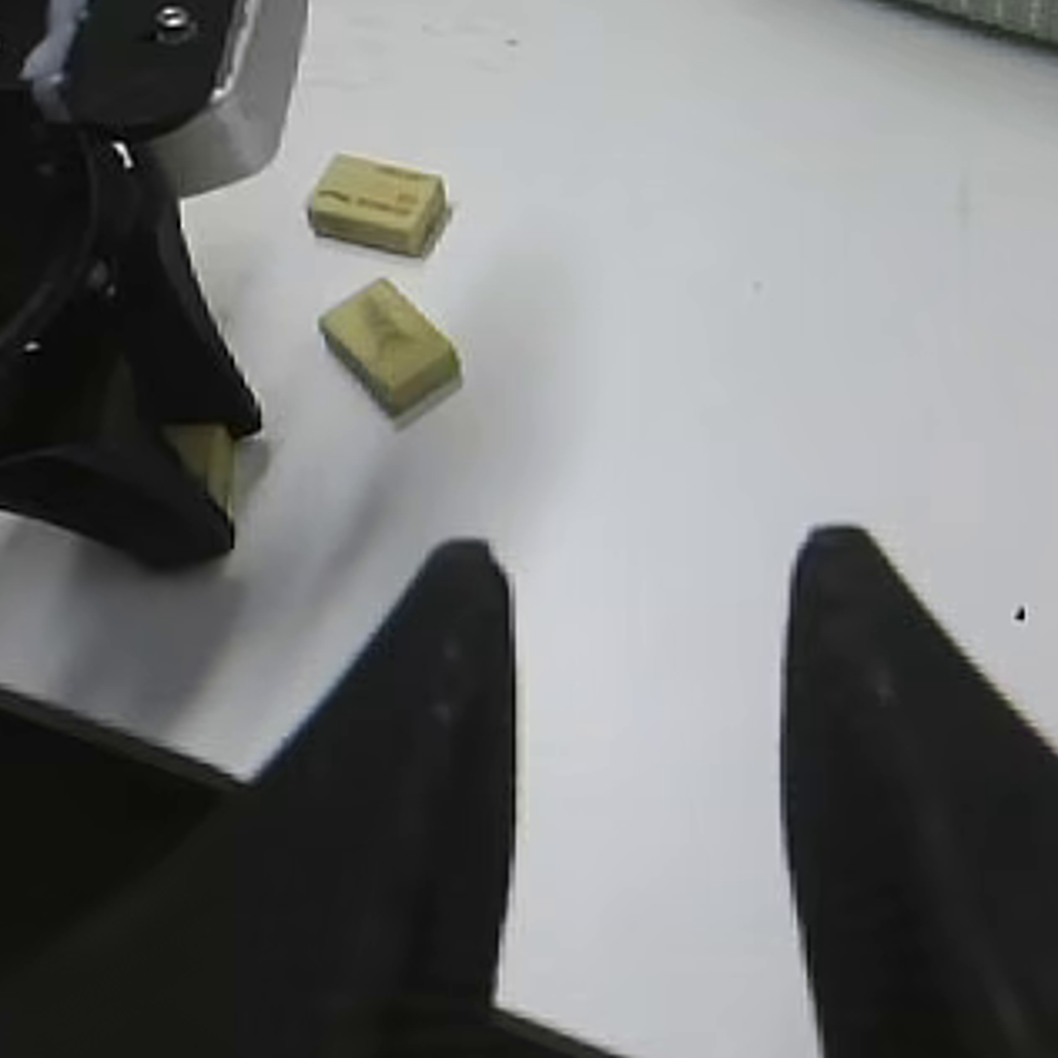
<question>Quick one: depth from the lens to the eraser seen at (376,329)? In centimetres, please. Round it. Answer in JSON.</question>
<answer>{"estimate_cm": 41}</answer>
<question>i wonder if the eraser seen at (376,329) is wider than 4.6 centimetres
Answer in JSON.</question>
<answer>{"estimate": false}</answer>
